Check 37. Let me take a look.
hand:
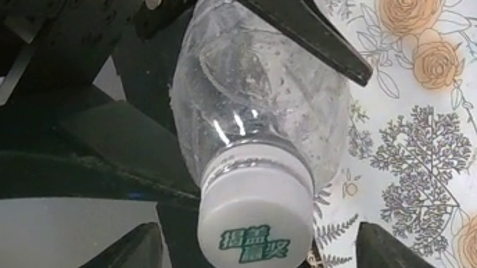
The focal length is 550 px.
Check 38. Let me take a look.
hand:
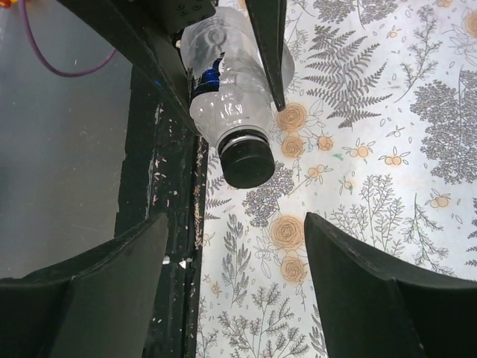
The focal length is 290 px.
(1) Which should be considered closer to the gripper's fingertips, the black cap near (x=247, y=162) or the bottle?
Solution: The black cap.
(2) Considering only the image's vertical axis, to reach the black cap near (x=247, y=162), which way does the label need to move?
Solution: Down.
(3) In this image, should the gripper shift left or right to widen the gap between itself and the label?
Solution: Right.
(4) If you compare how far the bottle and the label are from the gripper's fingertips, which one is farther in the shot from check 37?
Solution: The bottle.
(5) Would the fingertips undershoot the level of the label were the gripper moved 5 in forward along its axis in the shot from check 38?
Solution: No.
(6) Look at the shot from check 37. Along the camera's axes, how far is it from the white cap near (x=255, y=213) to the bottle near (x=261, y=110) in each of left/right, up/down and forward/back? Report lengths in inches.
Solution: Right 0.0 in; up 1.1 in; forward 1.0 in.
